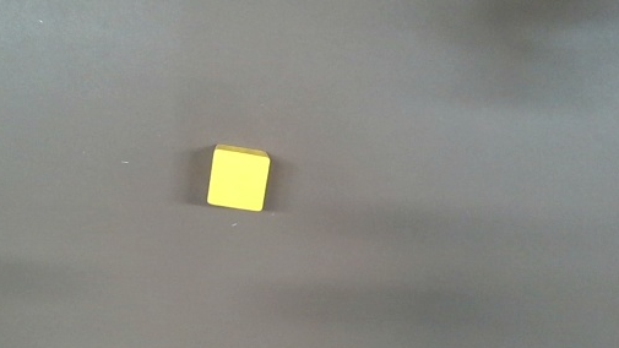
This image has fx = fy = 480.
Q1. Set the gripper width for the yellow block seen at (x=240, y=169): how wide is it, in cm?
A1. 4.8 cm

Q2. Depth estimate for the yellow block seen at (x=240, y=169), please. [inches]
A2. 16.3 in

